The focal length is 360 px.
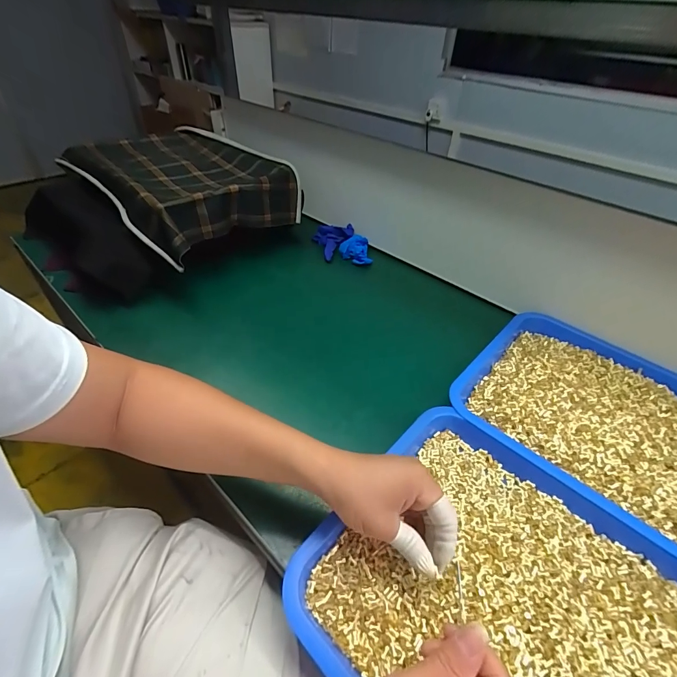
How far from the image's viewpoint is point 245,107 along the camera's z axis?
0.898 metres

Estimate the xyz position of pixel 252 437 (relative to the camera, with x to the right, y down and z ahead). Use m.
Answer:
(-0.080, 0.092, 0.336)

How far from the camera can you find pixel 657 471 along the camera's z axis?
415 mm

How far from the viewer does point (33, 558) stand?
0.264 m

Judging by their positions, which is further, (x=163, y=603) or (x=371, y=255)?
(x=371, y=255)

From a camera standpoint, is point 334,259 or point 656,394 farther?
point 334,259

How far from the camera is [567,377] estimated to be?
521 millimetres

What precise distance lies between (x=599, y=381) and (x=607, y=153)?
1473 millimetres

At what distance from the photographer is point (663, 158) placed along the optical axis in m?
1.402

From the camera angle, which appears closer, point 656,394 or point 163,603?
point 163,603

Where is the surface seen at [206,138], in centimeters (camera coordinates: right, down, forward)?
(-31.3, -47.3, 85.7)

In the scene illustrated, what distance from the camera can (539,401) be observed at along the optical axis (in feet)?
1.591

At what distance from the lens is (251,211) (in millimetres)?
710

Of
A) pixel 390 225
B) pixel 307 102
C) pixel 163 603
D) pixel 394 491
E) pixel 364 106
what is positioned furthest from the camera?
pixel 307 102

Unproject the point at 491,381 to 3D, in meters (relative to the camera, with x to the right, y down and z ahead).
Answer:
(0.224, 0.063, 0.527)

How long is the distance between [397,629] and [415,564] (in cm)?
6.8

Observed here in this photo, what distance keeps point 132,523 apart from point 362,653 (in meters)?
0.269

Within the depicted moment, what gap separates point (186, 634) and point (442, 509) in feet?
0.847

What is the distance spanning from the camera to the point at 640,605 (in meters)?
0.333

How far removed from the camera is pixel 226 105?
3.056ft

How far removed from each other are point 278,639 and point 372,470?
0.200m

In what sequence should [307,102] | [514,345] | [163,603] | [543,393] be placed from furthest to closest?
[307,102] → [514,345] → [543,393] → [163,603]

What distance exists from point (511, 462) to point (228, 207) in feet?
2.053
